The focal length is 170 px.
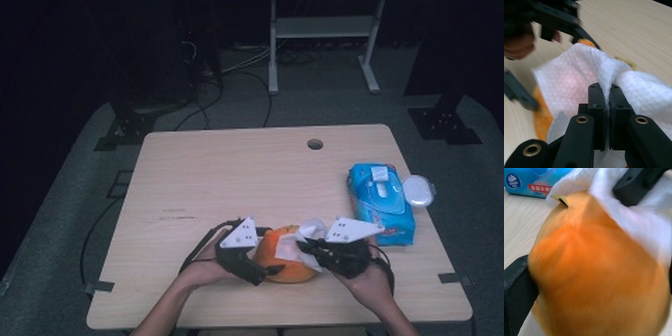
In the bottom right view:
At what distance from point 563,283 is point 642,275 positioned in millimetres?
36

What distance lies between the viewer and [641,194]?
0.352ft

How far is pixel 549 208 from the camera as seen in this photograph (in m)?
0.305

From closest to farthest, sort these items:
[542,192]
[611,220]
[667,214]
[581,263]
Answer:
[581,263]
[611,220]
[667,214]
[542,192]

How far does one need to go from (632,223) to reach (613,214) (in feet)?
0.041

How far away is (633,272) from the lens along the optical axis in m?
0.075

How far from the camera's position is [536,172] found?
292 millimetres

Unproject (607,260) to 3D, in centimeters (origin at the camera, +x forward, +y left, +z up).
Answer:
(7.3, -0.9, -0.4)

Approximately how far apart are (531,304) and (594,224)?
0.054 meters

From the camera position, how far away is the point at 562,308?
7.5 centimetres

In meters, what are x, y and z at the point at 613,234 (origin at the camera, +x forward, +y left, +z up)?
(0.093, -0.014, 0.010)

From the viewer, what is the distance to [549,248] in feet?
0.242

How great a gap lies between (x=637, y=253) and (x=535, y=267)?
0.051 meters

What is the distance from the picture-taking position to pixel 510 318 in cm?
6.5

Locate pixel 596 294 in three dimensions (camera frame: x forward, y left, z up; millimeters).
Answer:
(72, -4, -18)

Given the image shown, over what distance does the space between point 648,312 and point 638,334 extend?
11 mm

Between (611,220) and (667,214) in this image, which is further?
(667,214)

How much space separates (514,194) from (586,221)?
31.5 cm

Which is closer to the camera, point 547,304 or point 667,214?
point 547,304

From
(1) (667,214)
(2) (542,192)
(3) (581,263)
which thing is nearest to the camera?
(3) (581,263)

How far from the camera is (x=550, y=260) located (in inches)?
2.89

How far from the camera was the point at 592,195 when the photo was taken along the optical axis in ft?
0.331

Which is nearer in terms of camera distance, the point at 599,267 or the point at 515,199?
the point at 599,267
